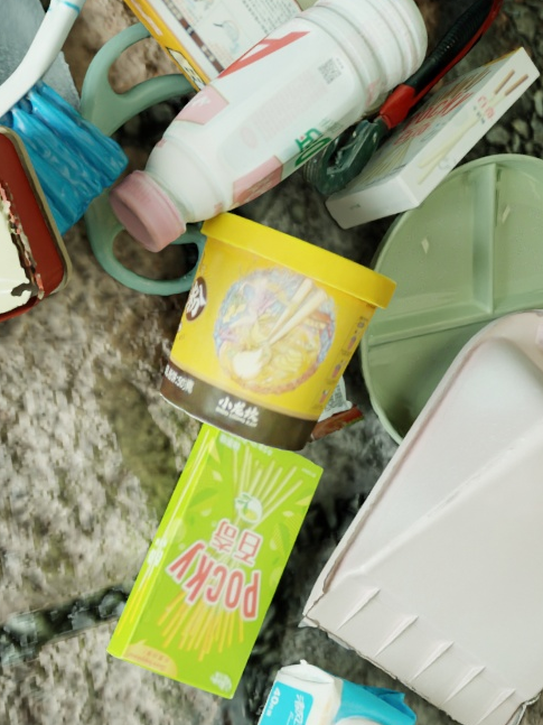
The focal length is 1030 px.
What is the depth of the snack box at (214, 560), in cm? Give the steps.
Edges: (264, 446), (169, 678)
True span ~ 15.6 cm
Span in pixels = sqrt((264 - 169)**2 + (678 - 446)**2) = 251 px
Distance = focal length * true span / span in pixels = 1030 * 15.6 / 251 = 64.0 cm
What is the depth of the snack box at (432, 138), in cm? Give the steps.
Edges: (342, 228), (525, 49)
True span ~ 17.7 cm
Span in pixels = sqrt((525 - 342)**2 + (228 - 49)**2) = 256 px
Distance = focal length * true span / span in pixels = 1030 * 17.7 / 256 = 71.2 cm
